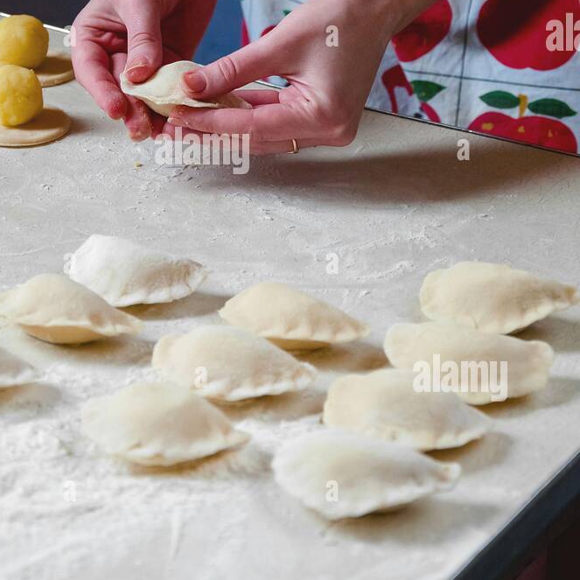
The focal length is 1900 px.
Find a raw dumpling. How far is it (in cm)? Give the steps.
Location: (356, 472)
Edges: (274, 468), (456, 480)
Apparent size = sqrt((456 - 274)^2 + (480 - 468)^2) = 182 px
Actual size ≈ 8.2 cm
Distance from the camera = focal length * actual size / apparent size = 1900 * 8.2 / 182 = 85.6 cm
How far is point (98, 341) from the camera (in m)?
0.97
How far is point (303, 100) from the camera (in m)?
1.11
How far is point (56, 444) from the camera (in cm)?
88.9
